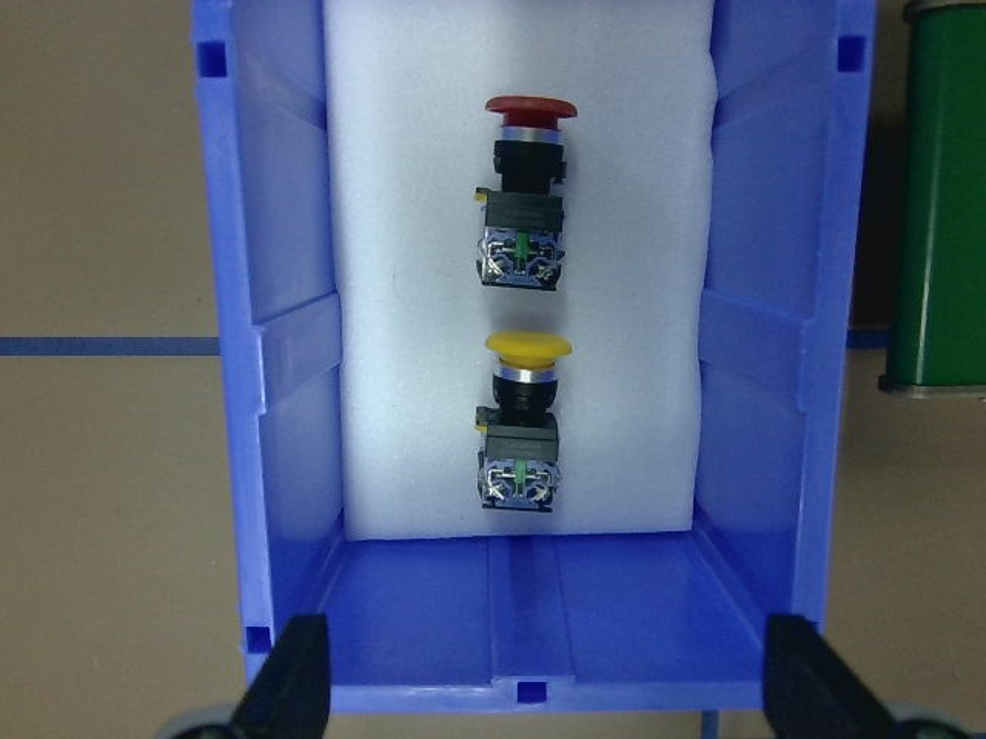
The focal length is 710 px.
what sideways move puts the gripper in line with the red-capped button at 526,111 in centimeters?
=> 0.2cm left.
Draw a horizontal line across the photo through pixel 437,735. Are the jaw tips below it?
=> No.
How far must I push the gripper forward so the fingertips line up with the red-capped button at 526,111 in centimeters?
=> 14.4cm.
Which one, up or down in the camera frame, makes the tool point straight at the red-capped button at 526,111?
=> Up.
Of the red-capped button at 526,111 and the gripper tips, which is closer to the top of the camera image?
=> The red-capped button at 526,111.
